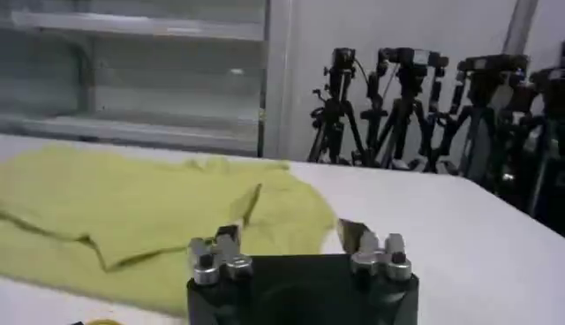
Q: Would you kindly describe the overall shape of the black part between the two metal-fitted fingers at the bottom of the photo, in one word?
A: Rectangular
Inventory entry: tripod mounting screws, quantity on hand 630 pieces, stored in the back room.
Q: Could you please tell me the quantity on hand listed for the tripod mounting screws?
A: The listed quantity on hand is 630 pieces.
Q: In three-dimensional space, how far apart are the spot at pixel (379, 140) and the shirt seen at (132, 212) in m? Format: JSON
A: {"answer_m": 0.958}
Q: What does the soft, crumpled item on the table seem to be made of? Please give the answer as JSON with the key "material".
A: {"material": "fabric"}
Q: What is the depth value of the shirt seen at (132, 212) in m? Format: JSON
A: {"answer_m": 0.333}
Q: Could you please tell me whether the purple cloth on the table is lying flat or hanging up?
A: The cloth on the table is actually yellow-green rather than purple, and it is lying on the table.
